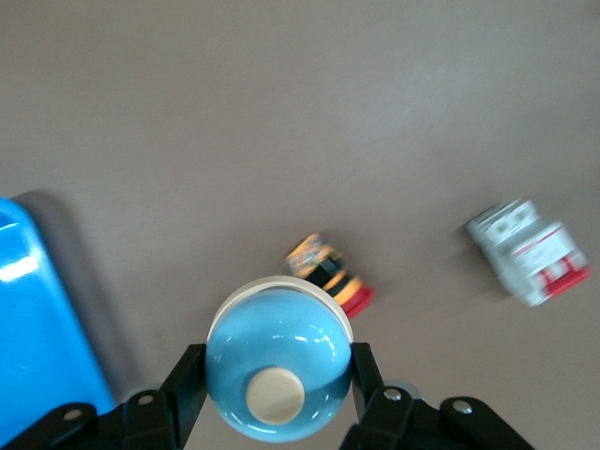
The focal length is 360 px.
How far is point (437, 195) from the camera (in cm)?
32.4
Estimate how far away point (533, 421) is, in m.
0.346
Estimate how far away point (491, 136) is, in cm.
31.5
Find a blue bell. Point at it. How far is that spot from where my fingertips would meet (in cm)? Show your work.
Where the fingertips would meet: at (278, 358), depth ≈ 16.4 cm
Blue bell: at (281, 352), depth ≈ 12.6 cm
Forward = object depth - fingertip depth = 12.6 - 16.4 = -3.8 cm
Right of the fingertips ≈ 0.4 cm
Down from the fingertips ≈ -1.6 cm
Straight-line distance = √(forward² + right² + down²) = √((-3.8)² + 0.4² + (-1.6)²) = 4.1 cm
